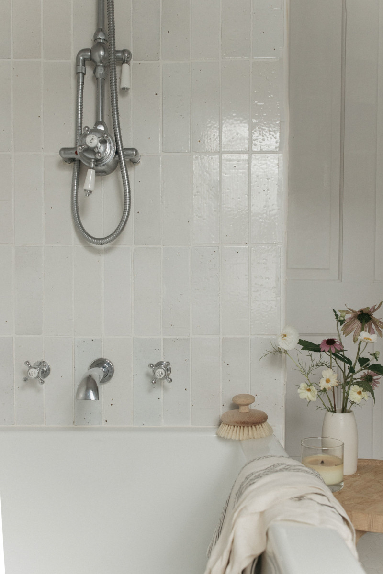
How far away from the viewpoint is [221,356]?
3.84 ft

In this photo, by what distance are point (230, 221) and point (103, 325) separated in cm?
43

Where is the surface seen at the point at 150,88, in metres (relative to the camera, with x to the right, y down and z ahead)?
(-0.11, -0.52, 1.16)

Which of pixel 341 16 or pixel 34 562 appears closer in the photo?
pixel 34 562

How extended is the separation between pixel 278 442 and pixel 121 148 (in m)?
0.79

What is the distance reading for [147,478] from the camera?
1.09 m

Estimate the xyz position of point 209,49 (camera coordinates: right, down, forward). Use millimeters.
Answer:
(46, -613, 1150)

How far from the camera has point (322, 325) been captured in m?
1.77

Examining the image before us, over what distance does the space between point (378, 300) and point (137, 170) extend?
3.69 feet

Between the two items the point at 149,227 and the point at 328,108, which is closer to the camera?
the point at 149,227

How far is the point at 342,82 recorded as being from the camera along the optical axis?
1742 millimetres

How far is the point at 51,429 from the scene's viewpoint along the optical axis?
1167 mm

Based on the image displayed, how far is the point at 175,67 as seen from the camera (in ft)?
3.79

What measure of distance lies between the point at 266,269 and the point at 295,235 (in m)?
0.67

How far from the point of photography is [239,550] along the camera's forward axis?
2.08ft

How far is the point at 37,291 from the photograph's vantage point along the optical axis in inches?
46.7

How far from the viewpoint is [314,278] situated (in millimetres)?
1774

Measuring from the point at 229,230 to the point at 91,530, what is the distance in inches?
31.8

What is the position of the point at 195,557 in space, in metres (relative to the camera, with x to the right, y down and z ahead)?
(0.01, 0.63, 1.03)

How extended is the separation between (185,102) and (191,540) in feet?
3.52

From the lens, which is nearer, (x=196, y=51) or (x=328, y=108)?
(x=196, y=51)

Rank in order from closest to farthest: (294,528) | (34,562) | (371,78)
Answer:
(294,528) → (34,562) → (371,78)

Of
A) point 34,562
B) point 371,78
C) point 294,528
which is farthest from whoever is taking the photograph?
point 371,78
